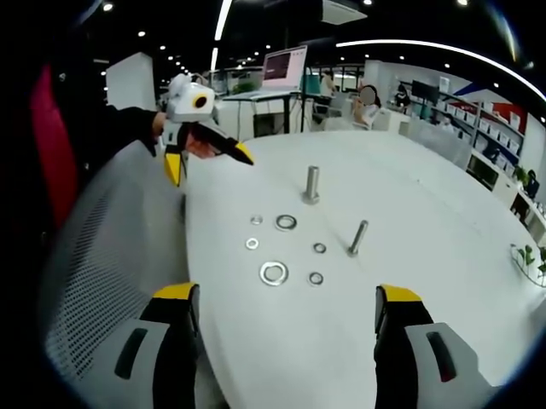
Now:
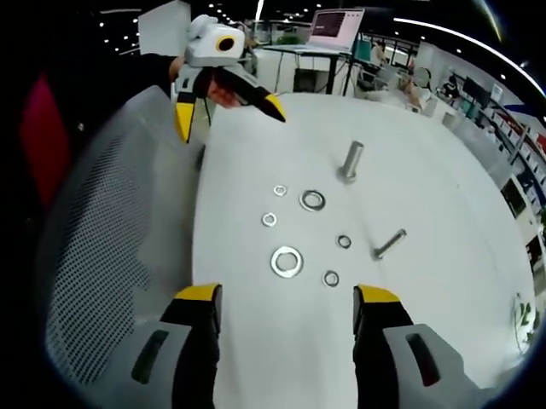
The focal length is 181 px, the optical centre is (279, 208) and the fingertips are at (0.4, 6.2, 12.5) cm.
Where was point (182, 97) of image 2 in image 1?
[170, 149]
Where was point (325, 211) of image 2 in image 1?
[298, 228]
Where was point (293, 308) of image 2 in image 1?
[285, 308]
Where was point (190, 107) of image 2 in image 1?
[177, 157]
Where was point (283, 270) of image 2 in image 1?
[272, 280]
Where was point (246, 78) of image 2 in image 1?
[218, 131]
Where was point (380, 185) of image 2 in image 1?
[342, 198]
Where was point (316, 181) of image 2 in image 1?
[285, 206]
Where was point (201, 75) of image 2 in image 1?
[182, 129]
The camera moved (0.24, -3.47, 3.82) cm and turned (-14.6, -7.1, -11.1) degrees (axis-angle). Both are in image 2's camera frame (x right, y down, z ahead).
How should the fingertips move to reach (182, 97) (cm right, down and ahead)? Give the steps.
In image 1: (170, 149)
Lens distortion: large, but it has little effect on this depth
Corrected for the turn = (170, 149) rotated by (14.6, 7.1, 11.1) degrees = (205, 78)
Disparity in x = 205 - 182 = 23 px
Pixels from centre = 205 - 279 = -74 px
Depth = (focal length * move right - pixels from centre * move ahead) / disparity = (181 * 0.24 - (-74) * 3.82) / 23 = (43.44 - (-282.68)) / 23 = 326.12 / 23 = 14.2 cm
Right of the camera: about -10.0 cm
Down from the camera: about -11.5 cm
Offset = (right, down, depth) - fingertips = (-10.0, -11.5, 14.2) - (0.4, 6.2, 12.5) = (-10.4, -17.7, 1.7) cm
Is that point where the fingertips would close? no
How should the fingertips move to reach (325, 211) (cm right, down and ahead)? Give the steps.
In image 1: (298, 228)
Lens distortion: small
Corrected for the turn = (298, 228) rotated by (14.6, 7.1, 11.1) degrees = (321, 187)
Disparity in y = 187 - 211 = -24 px
Pixels from centre = 187 - 208 = -21 px
Depth = (focal length * move down - pixels from centre * move ahead) / disparity = (181 * (-3.47) - (-21) * 3.82) / (-24) = (-628.07 - (-80.22)) / (-24) = -547.85 / (-24) = 22.8 cm
Right of the camera = (x - centre x) * depth / focal length = (325 - 279) * 22.8 / 181 = 5.8 cm
Down from the camera = (y - centre y) * depth / focal length = (211 - 208) * 22.8 / 181 = 0.4 cm
Offset = (right, down, depth) - fingertips = (5.8, 0.4, 22.8) - (0.4, 6.2, 12.5) = (5.4, -5.8, 10.3) cm
Is that point where the fingertips would close? no
